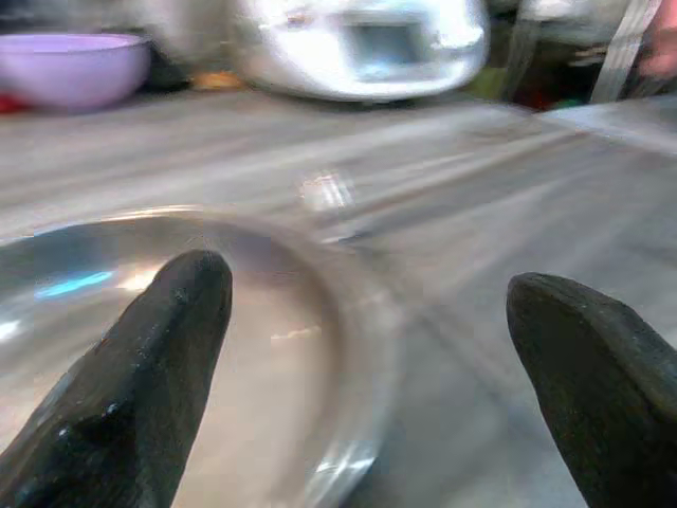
> From the camera's viewpoint, is pixel x=408, y=254 closer in than pixel x=587, y=228?
Yes.
> How far from pixel x=577, y=162 is pixel x=408, y=254?
Looks like 29.5 cm.
> Which is the far one, pixel x=19, y=243 or pixel x=567, y=218?
I think pixel x=567, y=218.
> How far from the camera would you say pixel x=6, y=308 is?
17.4 cm from the camera.
> Check: pixel x=169, y=148 nearer than 92 cm to camera?
Yes.
> I want to know how far pixel x=577, y=162 is from the camera.
Estimated at 45.1 cm.
> Checking: how far is pixel x=587, y=228 from pixel x=169, y=148?
approx 37.9 cm
